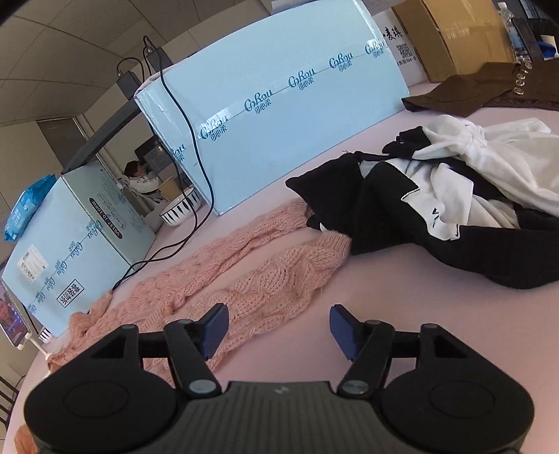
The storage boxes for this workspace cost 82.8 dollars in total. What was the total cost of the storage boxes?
82.8 dollars

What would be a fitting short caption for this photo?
Cluttered tabletop seen past black gripper fingers

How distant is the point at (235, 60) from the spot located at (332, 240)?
36.2 centimeters

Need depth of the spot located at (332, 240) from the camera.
19.5 centimeters

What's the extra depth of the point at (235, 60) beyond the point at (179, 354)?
28.2 centimeters

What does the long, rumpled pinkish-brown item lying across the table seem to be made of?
It seems to be made of a soft, textured fabric.

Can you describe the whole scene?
A tilted view shows a pale table with a crumpled pinkish-brown cloth stretched across it and a bundle of black and white fabric to the right. Behind them are light blue boxes with dark printing, a black cable and a cardboard box. The black parts of a gripper fill the bottom edge.

